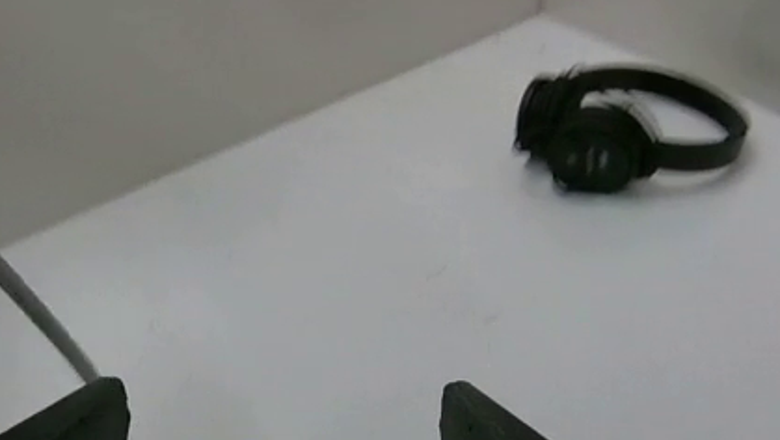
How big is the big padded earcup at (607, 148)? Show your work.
Real size ≈ 7.8 cm
Endpoints: (544, 148), (652, 148)
Size in pixels = 652 − 544 = 108 px
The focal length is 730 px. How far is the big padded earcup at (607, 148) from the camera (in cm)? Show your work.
Depth = focal length × real size ÷ size in pixels = 730 × 7.8 ÷ 108 = 52.7 cm
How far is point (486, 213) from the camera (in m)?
0.601
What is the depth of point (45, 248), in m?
0.724
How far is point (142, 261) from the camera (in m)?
0.668
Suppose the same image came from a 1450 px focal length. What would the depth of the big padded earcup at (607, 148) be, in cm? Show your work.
Depth = focal length × real size ÷ size in pixels = 1450 × 7.8 ÷ 108 = 104.7 cm
